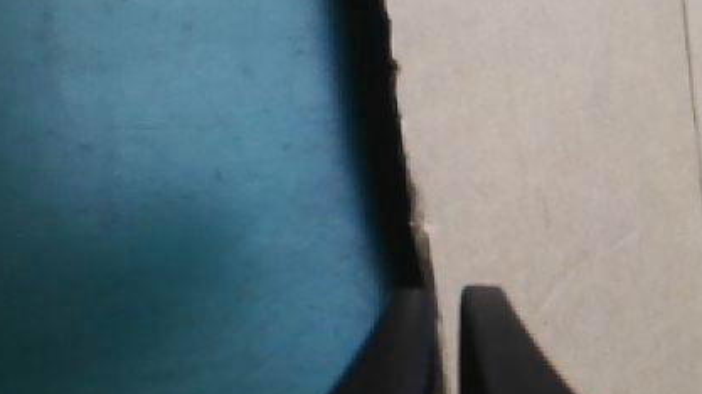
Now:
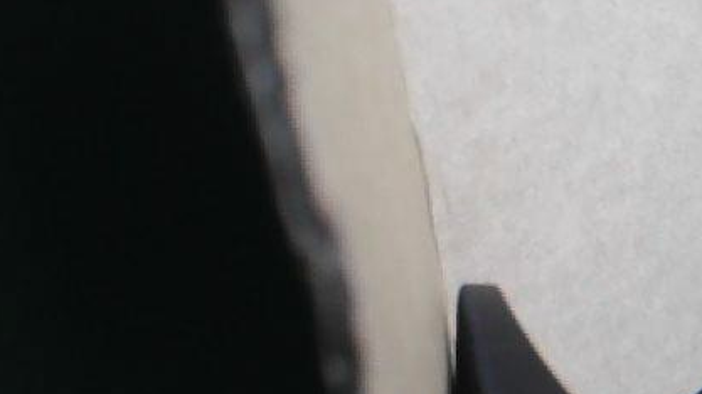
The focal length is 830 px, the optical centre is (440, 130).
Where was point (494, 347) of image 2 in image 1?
on the gripper
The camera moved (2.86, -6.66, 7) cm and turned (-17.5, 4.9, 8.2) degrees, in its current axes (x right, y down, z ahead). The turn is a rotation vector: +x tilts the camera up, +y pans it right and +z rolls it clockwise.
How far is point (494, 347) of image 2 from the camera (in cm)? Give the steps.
Match in image 1: it moves with the camera, so can't triangulate
Depth by eye ~ 9.6 cm
